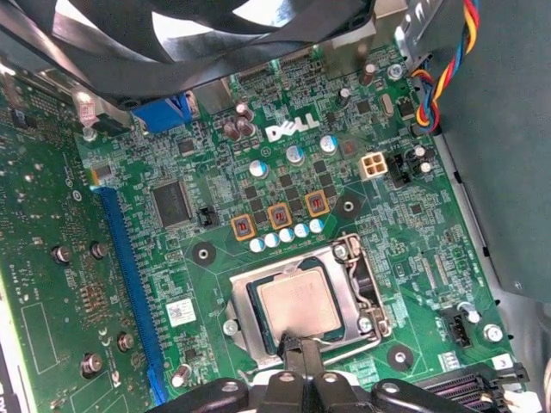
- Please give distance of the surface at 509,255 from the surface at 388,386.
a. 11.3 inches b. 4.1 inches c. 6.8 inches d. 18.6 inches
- b
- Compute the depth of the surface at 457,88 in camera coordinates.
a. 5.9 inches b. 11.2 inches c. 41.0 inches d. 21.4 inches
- a
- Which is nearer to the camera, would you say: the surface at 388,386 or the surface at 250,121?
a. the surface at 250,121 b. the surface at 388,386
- b
